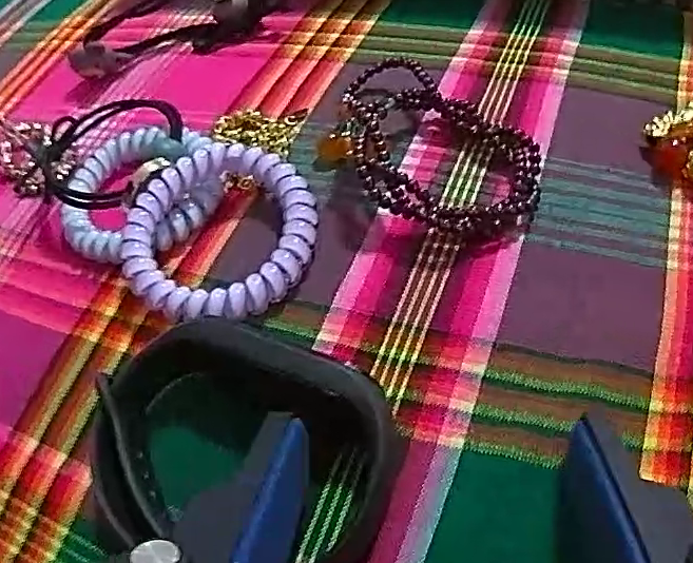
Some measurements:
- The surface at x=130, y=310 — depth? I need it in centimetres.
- It's 16.7 cm away.
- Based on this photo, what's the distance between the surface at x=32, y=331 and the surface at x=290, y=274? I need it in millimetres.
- Close to 79 mm.
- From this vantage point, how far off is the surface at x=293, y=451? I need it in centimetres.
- It's about 11.0 cm away.
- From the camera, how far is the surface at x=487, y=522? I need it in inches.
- Maybe 4.6 in.
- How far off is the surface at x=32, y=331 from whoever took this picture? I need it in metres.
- That's 0.170 m.
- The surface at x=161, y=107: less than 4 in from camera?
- No
